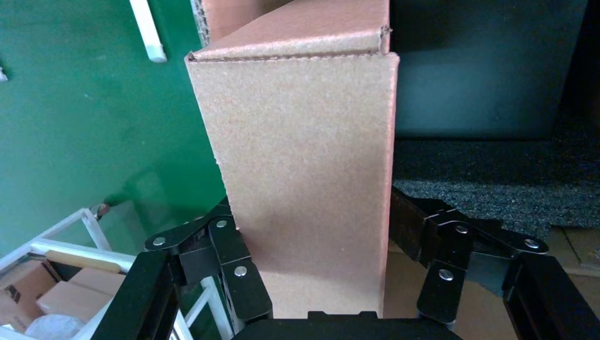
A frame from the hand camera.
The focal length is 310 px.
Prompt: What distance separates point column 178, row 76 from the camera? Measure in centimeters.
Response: 120

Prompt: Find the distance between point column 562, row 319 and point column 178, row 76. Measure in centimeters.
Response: 132

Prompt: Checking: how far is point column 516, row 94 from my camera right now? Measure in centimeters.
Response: 31

